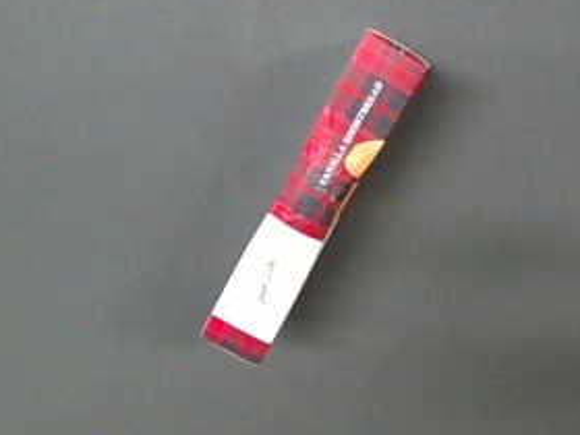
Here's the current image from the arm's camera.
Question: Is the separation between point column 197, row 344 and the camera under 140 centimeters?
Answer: yes

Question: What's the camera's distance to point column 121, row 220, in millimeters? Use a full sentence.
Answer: In camera coordinates, point column 121, row 220 has a depth of 579 millimeters.

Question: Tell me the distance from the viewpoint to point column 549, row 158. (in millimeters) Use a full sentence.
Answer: Along the camera's viewing axis, point column 549, row 158 is 534 millimeters out.

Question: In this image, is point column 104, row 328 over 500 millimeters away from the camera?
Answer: yes

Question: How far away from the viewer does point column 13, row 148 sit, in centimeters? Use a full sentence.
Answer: The camera sees point column 13, row 148 at a depth of 58 centimeters.

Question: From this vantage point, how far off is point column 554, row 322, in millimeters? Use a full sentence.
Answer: The estimated depth of point column 554, row 322 from the camera is 557 millimeters.

